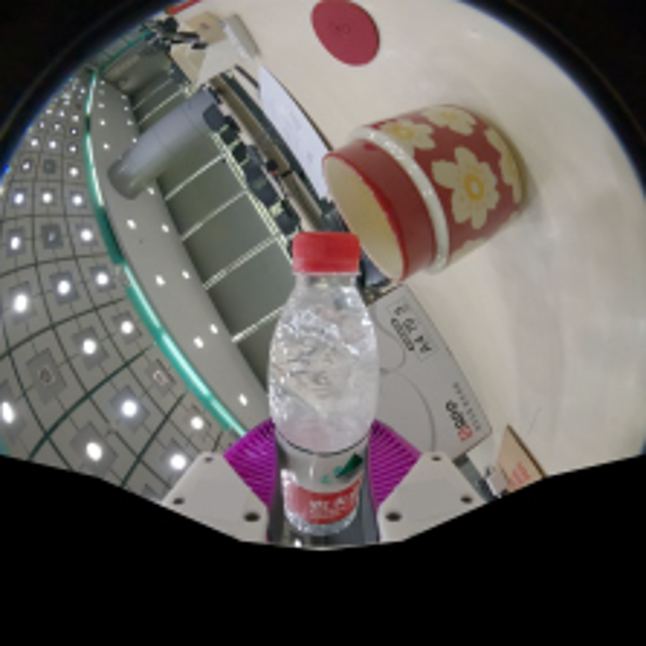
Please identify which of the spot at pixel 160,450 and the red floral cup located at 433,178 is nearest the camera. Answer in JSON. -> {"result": "red floral cup located at 433,178"}
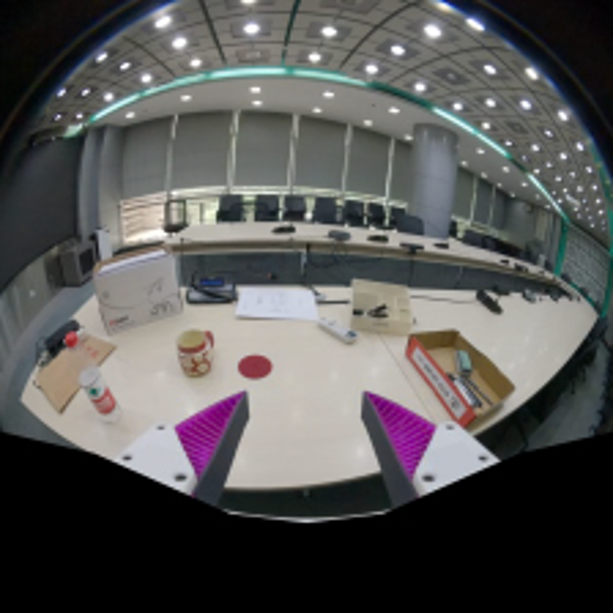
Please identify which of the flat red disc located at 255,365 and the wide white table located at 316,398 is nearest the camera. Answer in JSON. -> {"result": "wide white table"}
